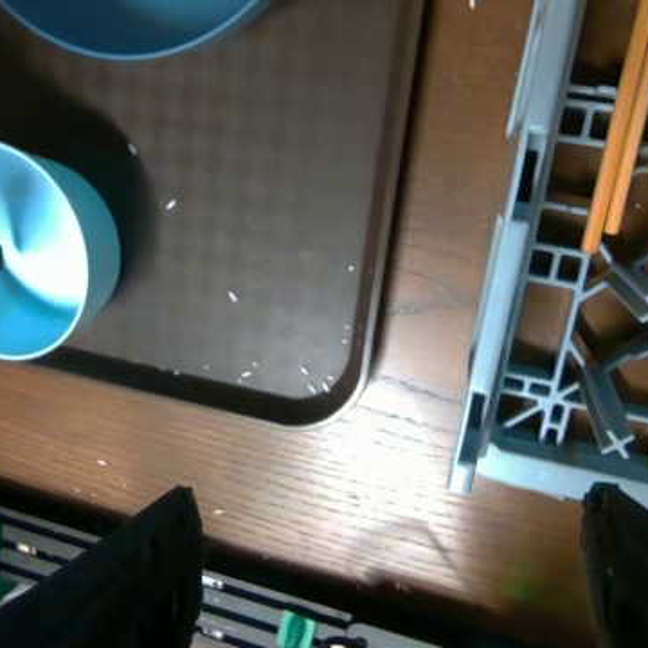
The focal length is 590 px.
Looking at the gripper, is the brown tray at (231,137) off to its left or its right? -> From what I can see, left.
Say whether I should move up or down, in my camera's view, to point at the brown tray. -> Head up to aim at the brown tray.
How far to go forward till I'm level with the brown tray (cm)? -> About 25.7 cm along the axis.
